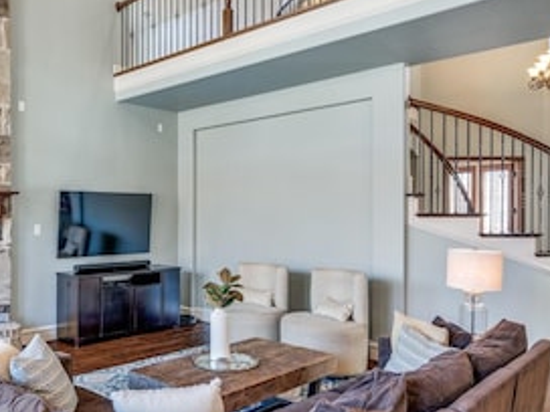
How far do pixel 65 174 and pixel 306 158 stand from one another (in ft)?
9.00

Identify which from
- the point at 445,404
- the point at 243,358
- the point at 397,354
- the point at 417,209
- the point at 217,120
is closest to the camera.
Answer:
the point at 445,404

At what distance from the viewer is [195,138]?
7332 millimetres

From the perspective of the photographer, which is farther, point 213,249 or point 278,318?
point 213,249

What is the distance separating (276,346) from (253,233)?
8.63 ft

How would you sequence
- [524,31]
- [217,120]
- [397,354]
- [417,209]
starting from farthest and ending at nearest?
[217,120], [417,209], [524,31], [397,354]

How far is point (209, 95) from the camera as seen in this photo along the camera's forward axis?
6572mm

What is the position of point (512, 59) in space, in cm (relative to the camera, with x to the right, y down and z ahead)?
(338, -215, 894)

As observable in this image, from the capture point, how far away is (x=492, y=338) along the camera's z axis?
10.1ft

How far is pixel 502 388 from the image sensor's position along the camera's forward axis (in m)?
2.49

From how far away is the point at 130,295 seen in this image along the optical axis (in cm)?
605

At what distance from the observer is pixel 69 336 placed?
560cm

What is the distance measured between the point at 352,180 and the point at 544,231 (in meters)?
3.54

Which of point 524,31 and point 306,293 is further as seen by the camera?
point 306,293

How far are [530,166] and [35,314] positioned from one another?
6810 millimetres

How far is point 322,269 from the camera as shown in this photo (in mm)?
5846

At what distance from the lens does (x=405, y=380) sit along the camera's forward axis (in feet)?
7.18

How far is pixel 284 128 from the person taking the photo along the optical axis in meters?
6.54

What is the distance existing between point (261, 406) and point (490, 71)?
751 cm

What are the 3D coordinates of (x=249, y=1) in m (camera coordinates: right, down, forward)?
(-0.50, -3.46, 9.46)

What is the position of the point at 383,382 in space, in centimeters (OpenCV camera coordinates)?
(39, 67, 218)

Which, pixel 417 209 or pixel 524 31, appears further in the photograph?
pixel 417 209

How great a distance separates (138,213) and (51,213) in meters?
1.20
